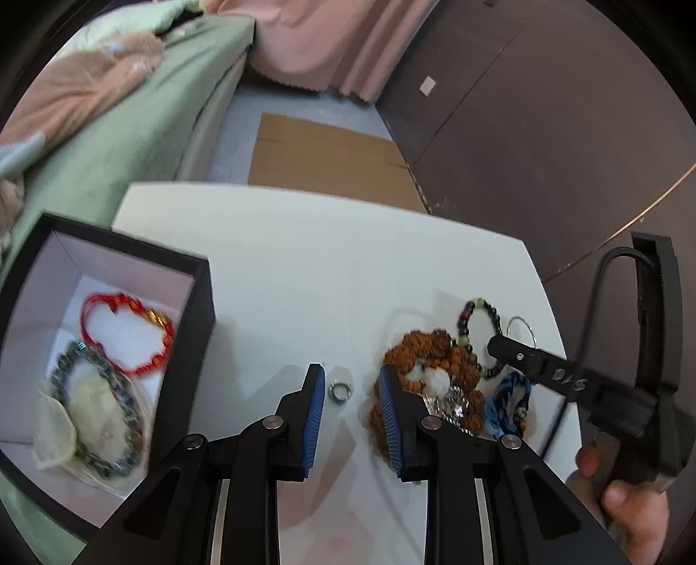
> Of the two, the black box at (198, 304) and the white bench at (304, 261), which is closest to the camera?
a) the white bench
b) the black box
b
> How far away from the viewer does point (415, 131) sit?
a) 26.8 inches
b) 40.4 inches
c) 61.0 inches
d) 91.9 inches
b
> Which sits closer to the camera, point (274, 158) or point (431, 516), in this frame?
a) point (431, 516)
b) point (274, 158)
a
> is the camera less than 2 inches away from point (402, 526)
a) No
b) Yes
a
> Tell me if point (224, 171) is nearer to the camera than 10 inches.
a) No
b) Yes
a
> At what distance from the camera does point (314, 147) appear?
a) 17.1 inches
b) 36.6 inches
b
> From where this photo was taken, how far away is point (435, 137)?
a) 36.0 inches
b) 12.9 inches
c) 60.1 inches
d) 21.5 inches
a
